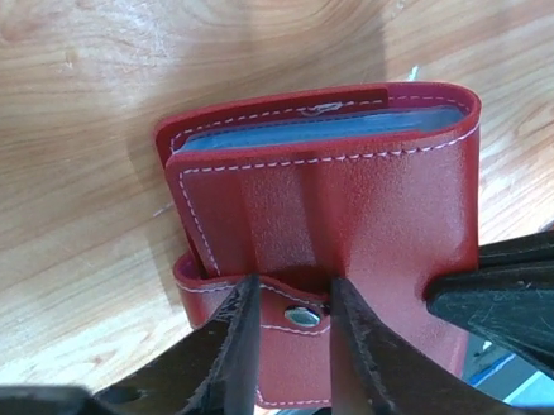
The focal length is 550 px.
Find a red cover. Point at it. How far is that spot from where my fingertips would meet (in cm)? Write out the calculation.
Where the fingertips would meet: at (294, 287), depth ≈ 14.9 cm
Red cover: at (310, 211), depth ≈ 13.2 cm
Ahead = object depth - fingertip depth = 13.2 - 14.9 = -1.7 cm
Right of the fingertips ≈ 0.4 cm
Down from the fingertips ≈ -2.0 cm
Total distance = sqrt(ahead^2 + right^2 + down^2) = sqrt((-1.7)^2 + 0.4^2 + (-2.0)^2) = 2.7 cm
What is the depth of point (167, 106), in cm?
13.0
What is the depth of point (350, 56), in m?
0.155
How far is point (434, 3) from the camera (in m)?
0.163
